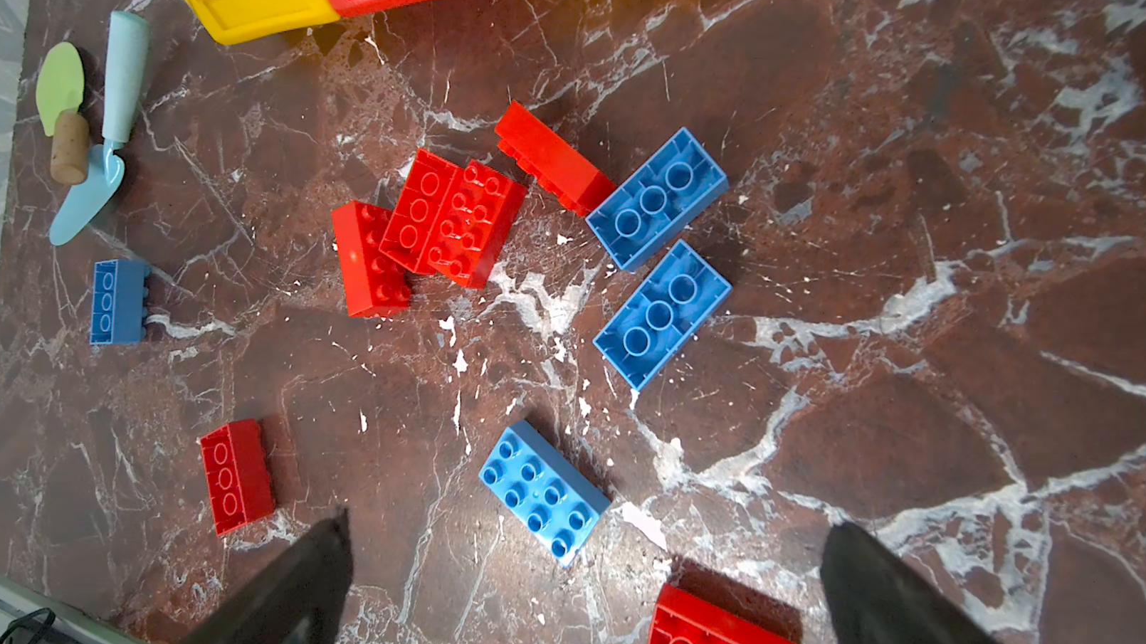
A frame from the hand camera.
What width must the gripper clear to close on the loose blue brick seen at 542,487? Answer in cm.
3.7 cm
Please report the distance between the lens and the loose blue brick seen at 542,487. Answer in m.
0.246 m
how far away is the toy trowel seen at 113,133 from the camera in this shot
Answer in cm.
42.5 cm
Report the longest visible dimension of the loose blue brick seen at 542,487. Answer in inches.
2.5 in
